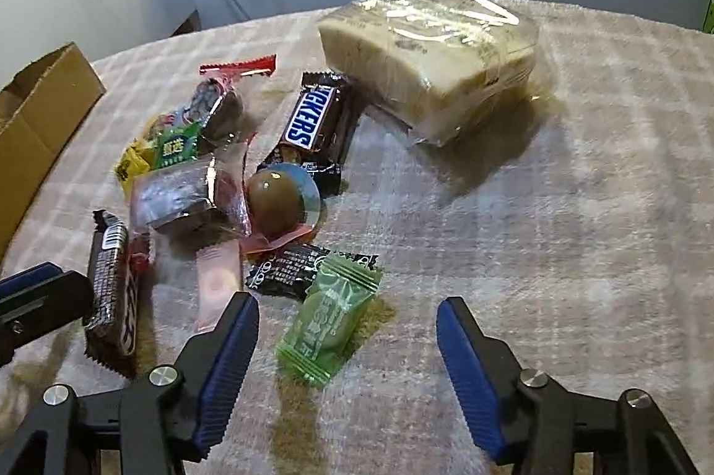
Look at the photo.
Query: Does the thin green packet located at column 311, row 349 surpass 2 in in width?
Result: No
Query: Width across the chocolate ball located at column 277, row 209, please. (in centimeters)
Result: Looks like 2.2 cm.
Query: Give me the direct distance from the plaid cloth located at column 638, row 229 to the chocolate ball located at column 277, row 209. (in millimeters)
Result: I'd say 159 mm.
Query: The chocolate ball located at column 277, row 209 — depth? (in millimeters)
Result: Approximately 159 mm.
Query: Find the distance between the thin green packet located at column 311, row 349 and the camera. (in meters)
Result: It's 0.129 m away.
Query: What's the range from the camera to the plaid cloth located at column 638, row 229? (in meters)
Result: It's roughly 0.130 m from the lens.
